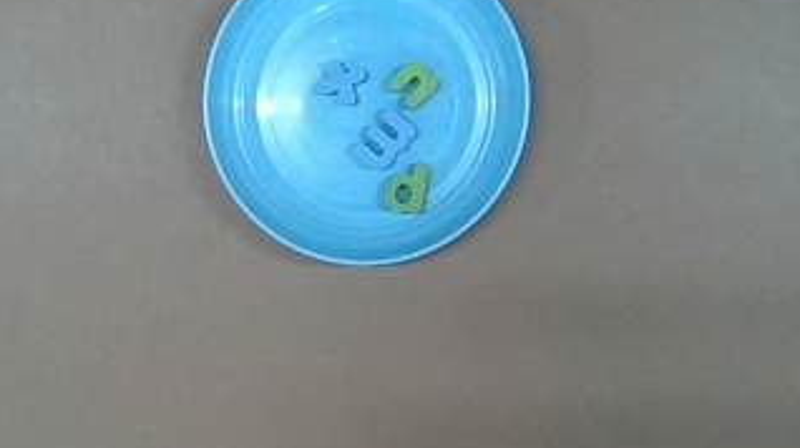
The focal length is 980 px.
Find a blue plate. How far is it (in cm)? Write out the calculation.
Position in the image: (368, 69)
Edge pixels: (205, 99), (529, 99)
Apparent size = 529 - 205 = 324 px
True size: about 19.9 cm
Distance = focal length * true size / apparent size = 980 * 19.9 / 324 = 60.2 cm
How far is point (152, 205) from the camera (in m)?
0.63
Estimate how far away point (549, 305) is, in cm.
63.1
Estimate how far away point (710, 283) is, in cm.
62.6
